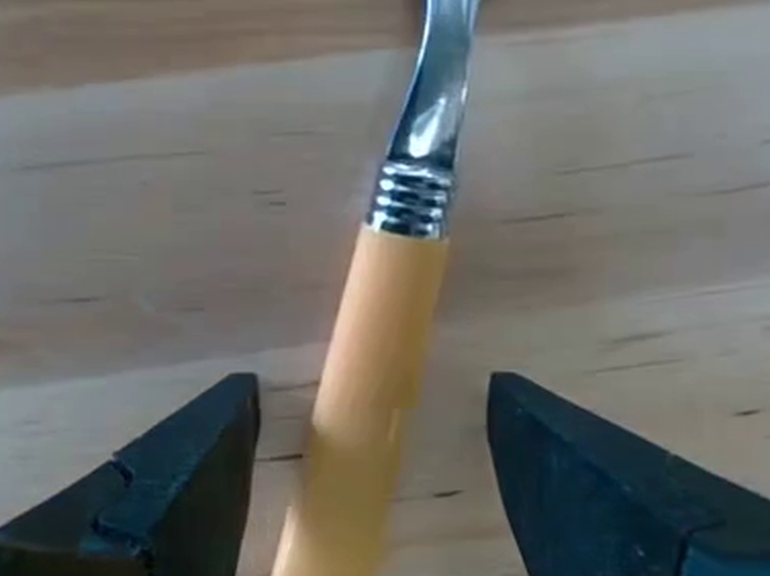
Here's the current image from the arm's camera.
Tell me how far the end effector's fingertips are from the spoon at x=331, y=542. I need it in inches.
About 1.0 in
